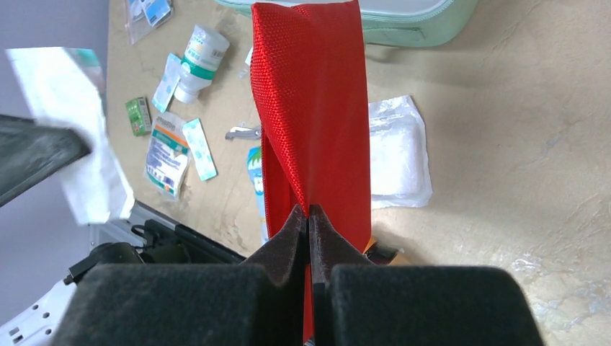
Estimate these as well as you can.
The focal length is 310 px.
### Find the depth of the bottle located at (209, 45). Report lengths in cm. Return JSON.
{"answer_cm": 38.1}

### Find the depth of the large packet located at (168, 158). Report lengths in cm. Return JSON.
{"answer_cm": 49.3}

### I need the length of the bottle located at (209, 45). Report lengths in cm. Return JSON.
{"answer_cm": 10.5}

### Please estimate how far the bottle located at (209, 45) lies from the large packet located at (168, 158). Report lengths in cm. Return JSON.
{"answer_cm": 20.0}

